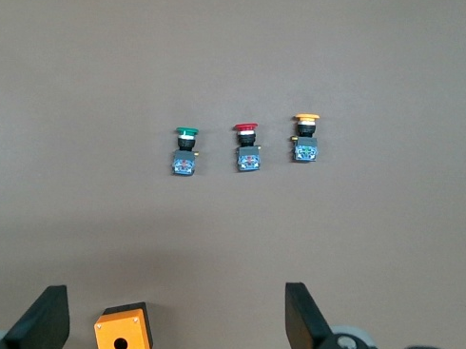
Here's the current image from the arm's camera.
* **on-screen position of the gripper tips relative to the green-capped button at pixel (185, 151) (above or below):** below
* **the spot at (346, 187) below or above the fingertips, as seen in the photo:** above
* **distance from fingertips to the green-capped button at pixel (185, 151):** 44.4 cm
